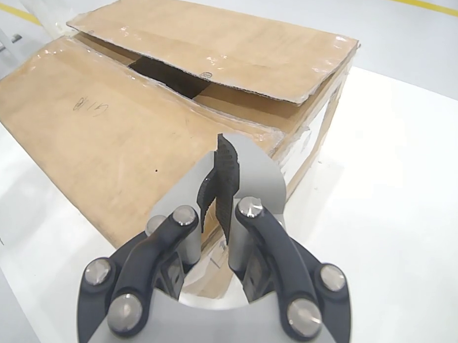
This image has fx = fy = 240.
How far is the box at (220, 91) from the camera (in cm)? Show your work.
Physical size ≈ 28.3 cm
Edge pixels: (25, 150), (355, 51)
Apparent size = √((355 − 25)² + (150 − 51)²) = 345 px
Depth = focal length × physical size / apparent size = 240 × 28.3 / 345 = 19.7 cm
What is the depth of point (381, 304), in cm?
22.5
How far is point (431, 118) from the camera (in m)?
0.326
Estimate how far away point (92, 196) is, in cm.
15.7
